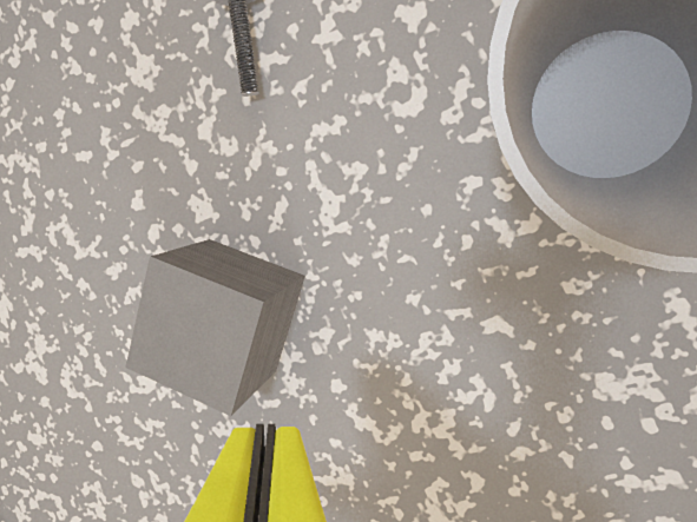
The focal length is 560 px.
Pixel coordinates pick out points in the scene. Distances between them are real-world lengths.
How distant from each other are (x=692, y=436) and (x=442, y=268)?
11.6 cm

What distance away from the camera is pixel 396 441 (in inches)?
10.23

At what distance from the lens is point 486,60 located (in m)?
0.22

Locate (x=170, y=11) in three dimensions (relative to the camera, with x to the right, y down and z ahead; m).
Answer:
(-0.081, -0.114, 0.250)

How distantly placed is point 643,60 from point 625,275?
0.08 m

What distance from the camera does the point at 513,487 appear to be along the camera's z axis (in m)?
0.25

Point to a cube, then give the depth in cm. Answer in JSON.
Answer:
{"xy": [212, 322], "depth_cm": 21.5}

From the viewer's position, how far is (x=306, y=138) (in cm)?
24.5

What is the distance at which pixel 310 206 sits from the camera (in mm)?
250

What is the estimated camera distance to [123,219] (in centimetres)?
27.5

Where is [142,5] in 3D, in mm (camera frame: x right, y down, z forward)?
(-96, -119, 253)

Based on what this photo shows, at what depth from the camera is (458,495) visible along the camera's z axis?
0.844 feet

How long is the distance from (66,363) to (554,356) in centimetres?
25.0

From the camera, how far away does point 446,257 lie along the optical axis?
9.45 inches

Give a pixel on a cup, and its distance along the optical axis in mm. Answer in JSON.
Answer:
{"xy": [658, 116], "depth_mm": 210}

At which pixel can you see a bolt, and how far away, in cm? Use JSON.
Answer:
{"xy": [241, 27], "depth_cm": 23.0}
